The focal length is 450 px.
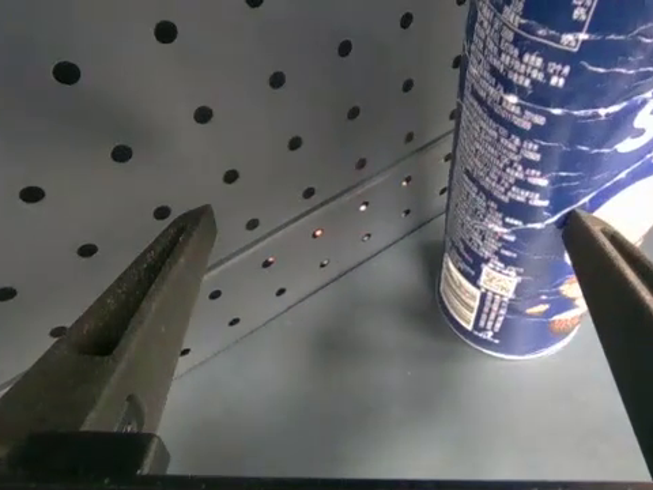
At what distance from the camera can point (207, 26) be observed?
4.52 inches

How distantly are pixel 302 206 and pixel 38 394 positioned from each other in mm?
116

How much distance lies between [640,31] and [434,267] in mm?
151

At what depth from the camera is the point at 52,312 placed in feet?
0.471

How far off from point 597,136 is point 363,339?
0.433 feet

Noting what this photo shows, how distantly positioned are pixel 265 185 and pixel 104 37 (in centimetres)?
6.8

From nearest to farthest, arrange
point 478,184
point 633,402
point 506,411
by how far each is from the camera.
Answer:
point 633,402 → point 478,184 → point 506,411

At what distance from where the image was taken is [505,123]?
107 mm

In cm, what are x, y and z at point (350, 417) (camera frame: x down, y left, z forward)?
(7.1, -1.0, 18.2)

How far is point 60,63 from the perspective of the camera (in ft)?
0.338

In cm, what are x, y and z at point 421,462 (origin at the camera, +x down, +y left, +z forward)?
(8.5, -3.7, 17.0)

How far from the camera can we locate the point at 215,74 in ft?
0.407

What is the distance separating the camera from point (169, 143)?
5.10 inches

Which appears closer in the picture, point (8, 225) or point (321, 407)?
point (8, 225)

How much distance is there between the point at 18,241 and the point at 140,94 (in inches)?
2.05

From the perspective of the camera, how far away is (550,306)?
0.152 m

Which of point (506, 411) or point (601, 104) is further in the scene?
point (506, 411)

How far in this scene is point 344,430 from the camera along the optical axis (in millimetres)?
179

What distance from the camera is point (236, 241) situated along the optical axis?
0.551ft

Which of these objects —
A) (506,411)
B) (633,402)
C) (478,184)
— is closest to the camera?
(633,402)

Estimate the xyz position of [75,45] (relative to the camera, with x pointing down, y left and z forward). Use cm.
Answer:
(-4.5, 5.6, 10.2)

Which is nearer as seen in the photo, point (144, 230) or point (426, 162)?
point (144, 230)

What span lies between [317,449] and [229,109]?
131mm
